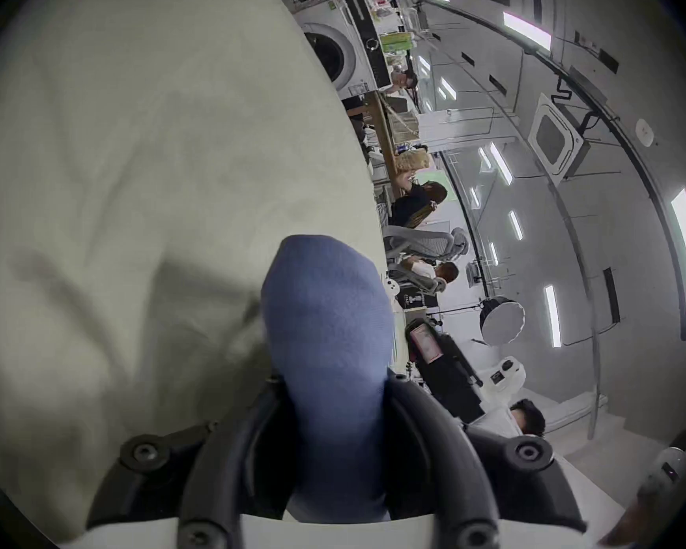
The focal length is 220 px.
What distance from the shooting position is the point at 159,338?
0.070 m

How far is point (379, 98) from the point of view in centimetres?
107.0

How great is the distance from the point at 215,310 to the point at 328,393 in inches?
2.82

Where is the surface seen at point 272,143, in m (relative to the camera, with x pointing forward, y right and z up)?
(0.186, -0.067, 0.126)

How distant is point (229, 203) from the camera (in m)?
0.127

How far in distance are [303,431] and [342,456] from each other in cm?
1.8

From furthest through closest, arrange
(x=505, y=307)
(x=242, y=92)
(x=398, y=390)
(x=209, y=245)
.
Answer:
(x=505, y=307) → (x=242, y=92) → (x=209, y=245) → (x=398, y=390)

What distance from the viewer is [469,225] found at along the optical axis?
7637 millimetres

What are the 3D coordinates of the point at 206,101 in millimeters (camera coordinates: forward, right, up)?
(103, -91, 117)

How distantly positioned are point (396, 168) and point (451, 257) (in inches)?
31.09

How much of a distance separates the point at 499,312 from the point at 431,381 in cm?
372.4

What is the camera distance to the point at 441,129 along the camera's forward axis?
5.210 meters

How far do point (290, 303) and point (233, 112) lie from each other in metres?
0.156

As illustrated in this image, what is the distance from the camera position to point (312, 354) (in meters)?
0.082

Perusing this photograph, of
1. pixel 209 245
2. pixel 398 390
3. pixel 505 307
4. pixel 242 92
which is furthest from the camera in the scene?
pixel 505 307

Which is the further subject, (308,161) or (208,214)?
(308,161)

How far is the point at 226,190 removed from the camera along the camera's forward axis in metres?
0.124

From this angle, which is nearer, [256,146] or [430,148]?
[256,146]

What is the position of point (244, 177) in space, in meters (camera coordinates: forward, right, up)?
(0.143, -0.071, 0.071)

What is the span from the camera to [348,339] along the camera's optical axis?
0.282 feet

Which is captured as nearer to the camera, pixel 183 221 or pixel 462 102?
pixel 183 221

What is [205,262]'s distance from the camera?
10.4 centimetres

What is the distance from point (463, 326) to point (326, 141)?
24.203ft
